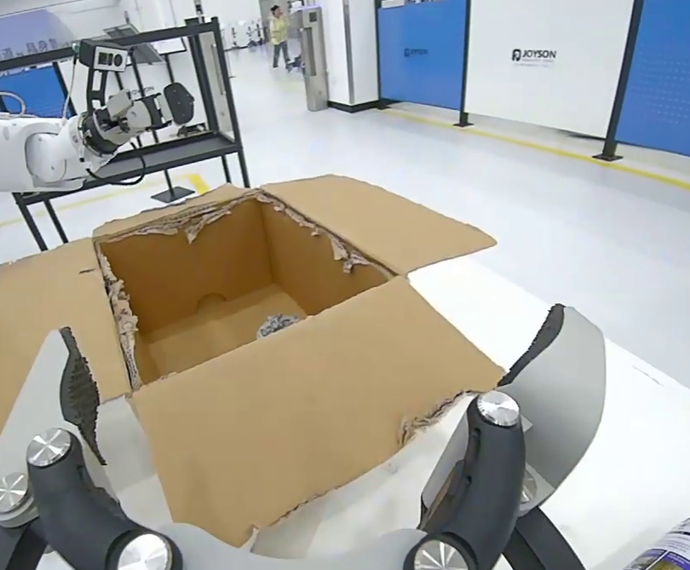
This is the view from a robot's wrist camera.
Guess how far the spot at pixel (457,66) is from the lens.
3.71 meters.

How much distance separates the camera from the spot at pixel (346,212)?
0.47 meters.

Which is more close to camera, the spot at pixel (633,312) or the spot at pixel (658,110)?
The spot at pixel (633,312).

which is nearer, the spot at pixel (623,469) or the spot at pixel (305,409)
The spot at pixel (305,409).

